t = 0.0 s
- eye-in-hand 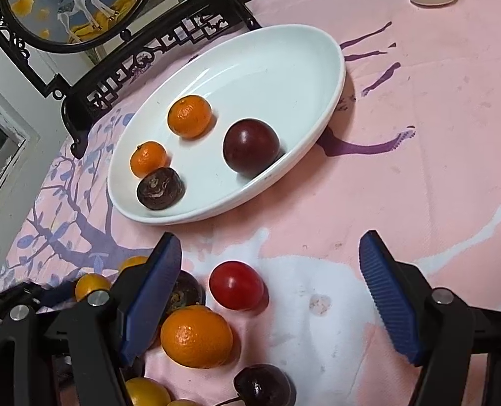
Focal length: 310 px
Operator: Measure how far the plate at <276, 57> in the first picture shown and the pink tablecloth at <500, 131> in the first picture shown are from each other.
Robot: ~23.9 centimetres.
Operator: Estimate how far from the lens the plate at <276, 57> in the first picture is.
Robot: ~30.4 centimetres.
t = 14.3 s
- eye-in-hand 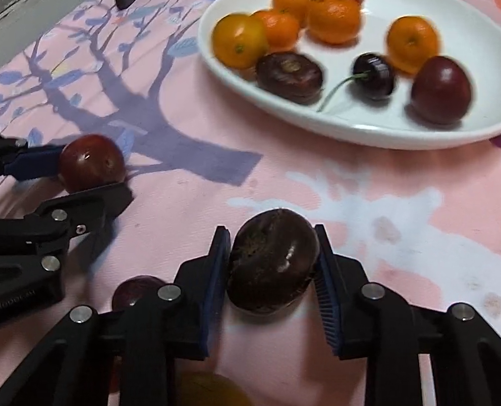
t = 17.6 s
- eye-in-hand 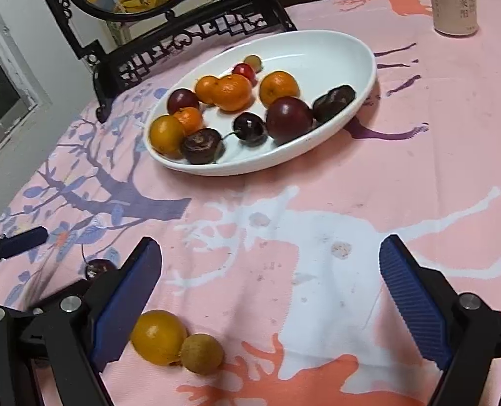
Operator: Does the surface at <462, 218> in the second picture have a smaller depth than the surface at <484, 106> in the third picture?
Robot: Yes.
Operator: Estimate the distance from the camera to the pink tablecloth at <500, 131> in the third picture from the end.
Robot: ~14.2 centimetres.
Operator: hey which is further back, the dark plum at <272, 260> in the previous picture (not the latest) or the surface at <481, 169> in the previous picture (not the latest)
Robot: The surface at <481, 169> in the previous picture (not the latest).
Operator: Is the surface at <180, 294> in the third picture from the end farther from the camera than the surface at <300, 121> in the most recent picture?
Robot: No.
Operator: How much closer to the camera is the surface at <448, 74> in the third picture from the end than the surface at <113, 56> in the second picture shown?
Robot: 6.4 centimetres.
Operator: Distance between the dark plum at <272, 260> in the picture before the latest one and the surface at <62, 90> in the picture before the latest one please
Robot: ~26.1 centimetres.
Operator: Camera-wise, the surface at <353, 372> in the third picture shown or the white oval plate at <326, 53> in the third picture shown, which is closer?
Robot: The surface at <353, 372> in the third picture shown.
